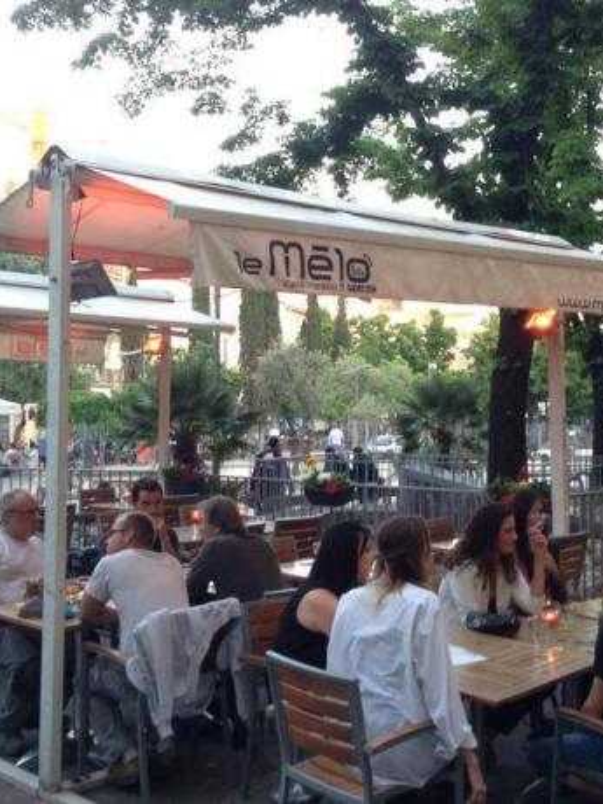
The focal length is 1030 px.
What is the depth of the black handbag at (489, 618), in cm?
507.8
